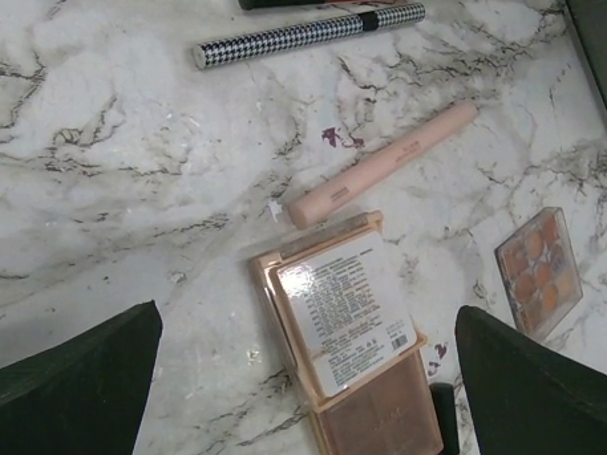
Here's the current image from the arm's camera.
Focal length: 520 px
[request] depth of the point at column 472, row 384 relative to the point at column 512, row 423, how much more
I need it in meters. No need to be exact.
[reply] Roughly 0.03 m
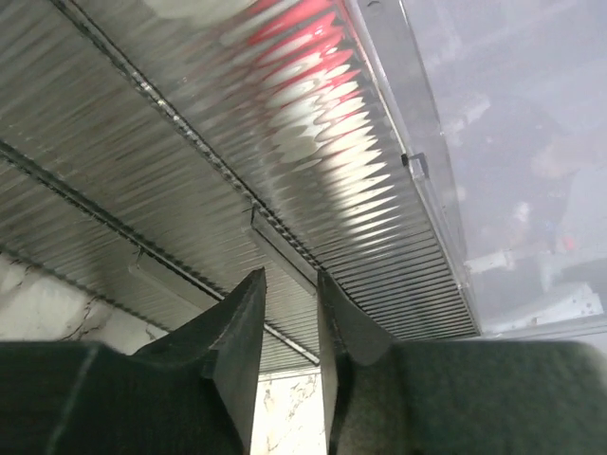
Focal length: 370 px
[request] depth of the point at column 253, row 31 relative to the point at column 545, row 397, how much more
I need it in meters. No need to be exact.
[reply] Roughly 0.05 m
